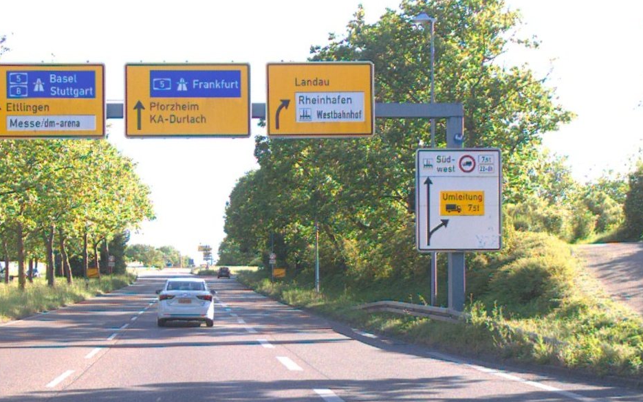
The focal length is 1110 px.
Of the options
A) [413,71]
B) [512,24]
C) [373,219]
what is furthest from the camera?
[373,219]

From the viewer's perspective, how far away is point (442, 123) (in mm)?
39630

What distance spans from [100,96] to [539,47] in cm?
1425

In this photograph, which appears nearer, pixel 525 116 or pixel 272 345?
pixel 272 345

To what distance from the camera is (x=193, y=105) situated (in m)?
30.6

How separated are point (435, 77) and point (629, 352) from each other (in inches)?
817

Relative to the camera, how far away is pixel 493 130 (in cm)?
4008

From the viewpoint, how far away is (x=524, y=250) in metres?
33.8

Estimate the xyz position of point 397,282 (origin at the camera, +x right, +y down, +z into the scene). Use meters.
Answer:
(3.47, 3.58, 51.20)

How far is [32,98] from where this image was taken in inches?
1183

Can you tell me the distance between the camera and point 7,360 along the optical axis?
66.2 ft

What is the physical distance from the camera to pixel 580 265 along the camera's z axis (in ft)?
101

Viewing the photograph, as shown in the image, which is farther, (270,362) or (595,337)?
(270,362)

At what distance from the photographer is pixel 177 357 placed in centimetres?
2185

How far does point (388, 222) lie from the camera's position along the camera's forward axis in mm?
52961

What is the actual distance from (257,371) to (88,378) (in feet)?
10.8

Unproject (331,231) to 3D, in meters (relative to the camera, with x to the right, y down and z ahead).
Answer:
(0.63, 1.87, 70.65)

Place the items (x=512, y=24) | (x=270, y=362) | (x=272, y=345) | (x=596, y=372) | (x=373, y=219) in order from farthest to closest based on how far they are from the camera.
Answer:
(x=373, y=219)
(x=512, y=24)
(x=272, y=345)
(x=270, y=362)
(x=596, y=372)

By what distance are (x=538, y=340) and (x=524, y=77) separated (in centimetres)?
1637

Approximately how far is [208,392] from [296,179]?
45237 mm

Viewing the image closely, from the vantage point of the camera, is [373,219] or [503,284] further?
[373,219]

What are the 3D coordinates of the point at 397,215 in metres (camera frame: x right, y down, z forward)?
(3.47, 0.66, 51.71)

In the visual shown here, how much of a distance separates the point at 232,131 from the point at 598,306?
38.1ft
